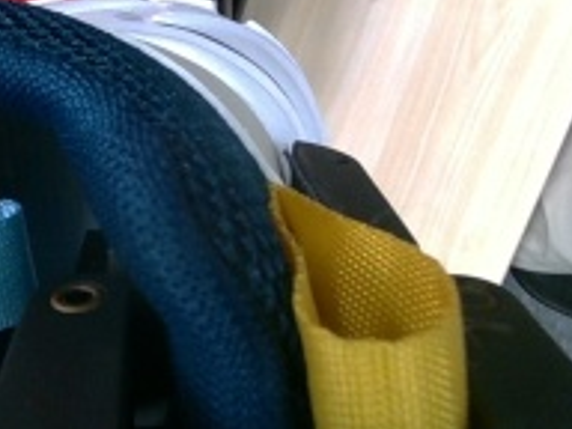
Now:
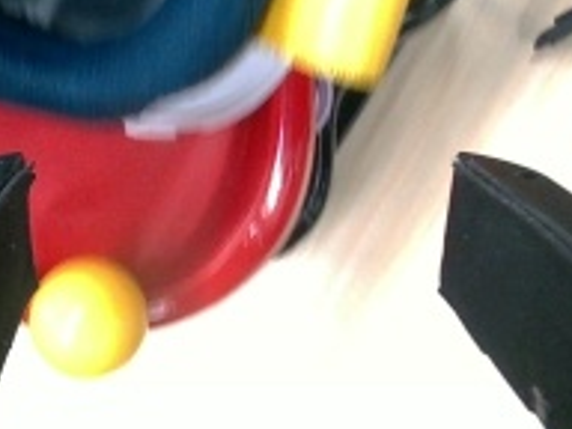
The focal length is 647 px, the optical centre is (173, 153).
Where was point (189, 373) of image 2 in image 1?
hidden
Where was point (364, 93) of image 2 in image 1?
out of view
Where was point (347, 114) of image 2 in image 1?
out of view
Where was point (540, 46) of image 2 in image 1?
out of view
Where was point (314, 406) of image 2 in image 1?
hidden
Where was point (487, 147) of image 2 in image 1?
out of view
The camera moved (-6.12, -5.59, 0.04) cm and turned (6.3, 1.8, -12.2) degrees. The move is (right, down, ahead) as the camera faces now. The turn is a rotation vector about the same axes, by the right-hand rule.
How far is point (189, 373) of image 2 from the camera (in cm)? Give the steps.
Match in image 1: hidden, so can't triangulate
Depth ≈ 50.5 cm
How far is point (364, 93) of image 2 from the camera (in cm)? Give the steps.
Match in image 1: out of view, so can't triangulate
Depth ≈ 48.3 cm
